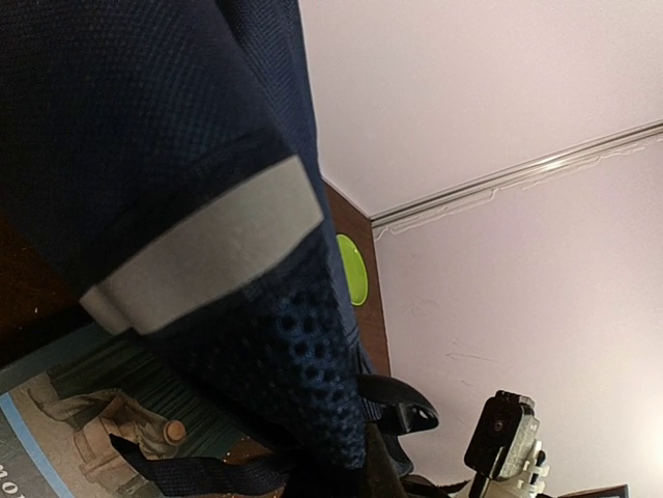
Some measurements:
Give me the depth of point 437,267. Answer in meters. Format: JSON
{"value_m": 0.904}
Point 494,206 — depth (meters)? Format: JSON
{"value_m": 0.866}
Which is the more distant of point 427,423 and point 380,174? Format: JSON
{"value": "point 380,174"}
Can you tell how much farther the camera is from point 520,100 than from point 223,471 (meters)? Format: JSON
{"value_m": 0.459}
